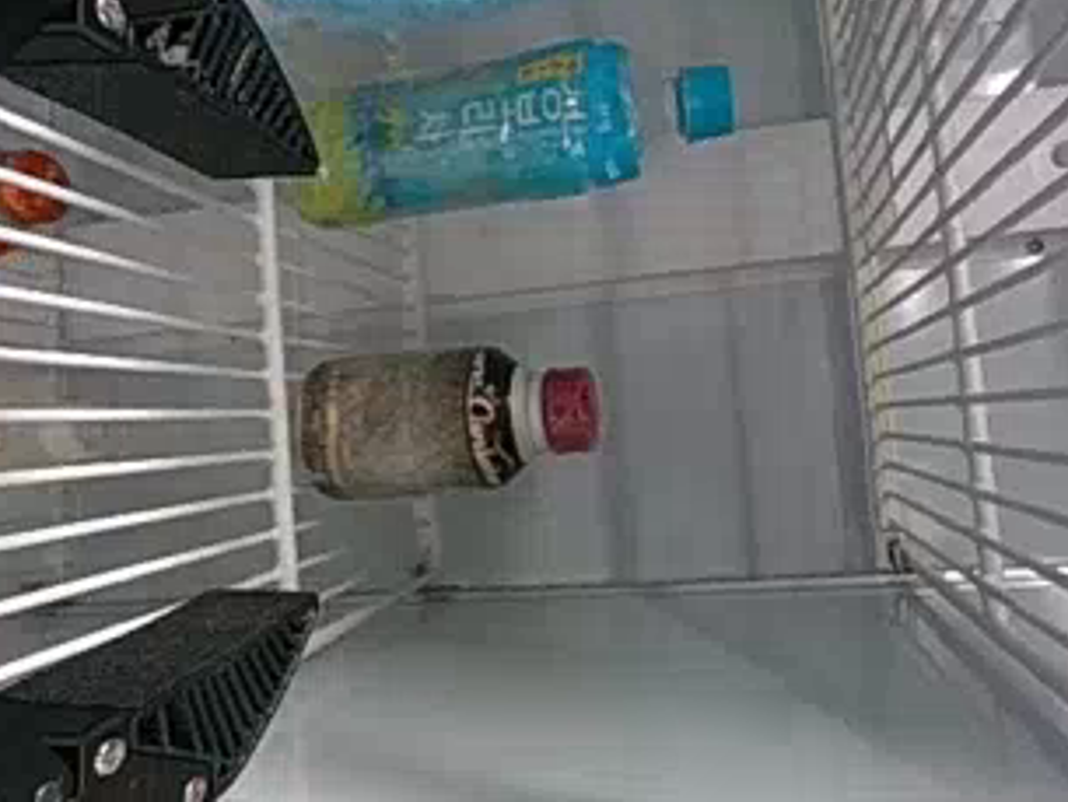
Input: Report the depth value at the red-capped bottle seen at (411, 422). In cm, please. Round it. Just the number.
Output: 32
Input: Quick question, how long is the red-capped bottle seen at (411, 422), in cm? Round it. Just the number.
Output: 13
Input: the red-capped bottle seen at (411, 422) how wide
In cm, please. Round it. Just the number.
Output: 6
